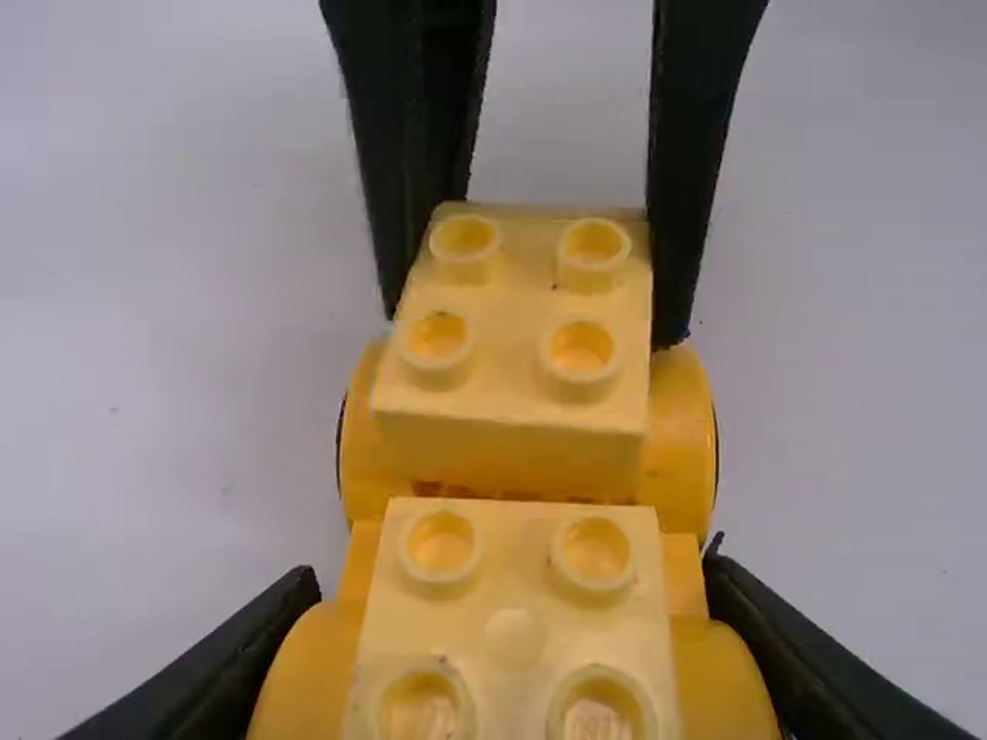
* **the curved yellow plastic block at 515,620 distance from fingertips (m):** 0.033
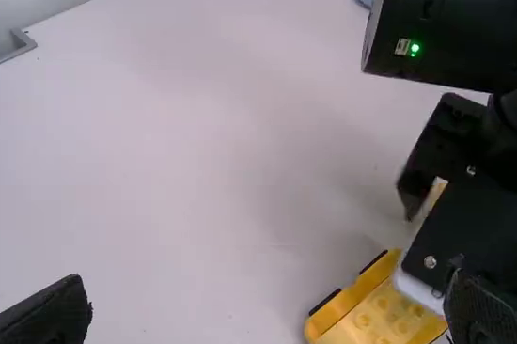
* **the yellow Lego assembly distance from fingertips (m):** 0.143
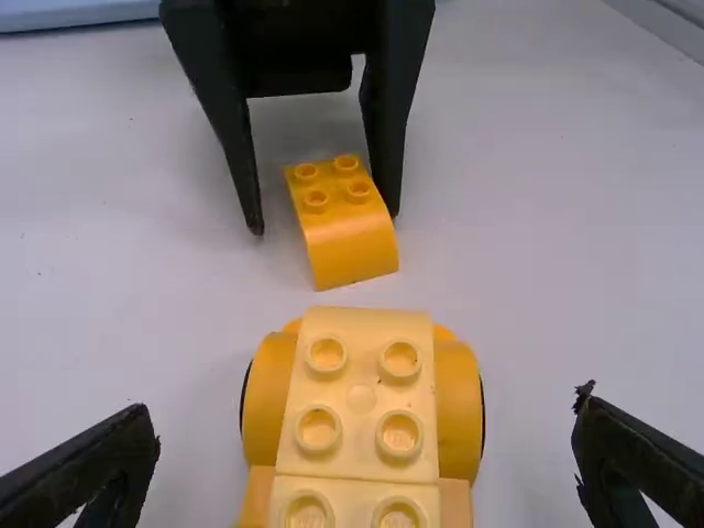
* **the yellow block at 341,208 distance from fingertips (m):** 0.085
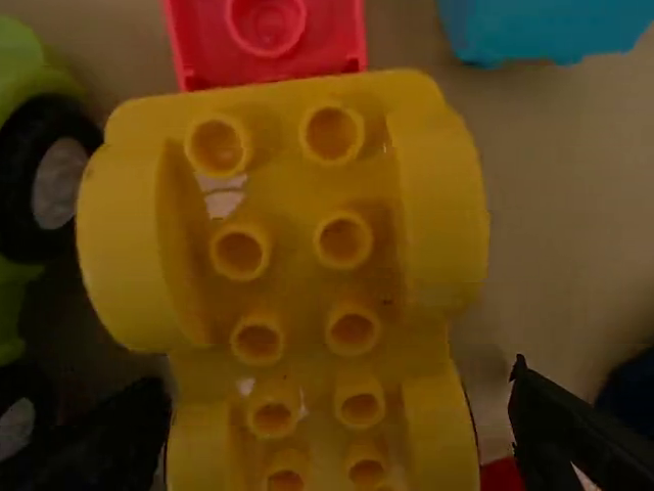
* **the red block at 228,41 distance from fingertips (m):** 0.077
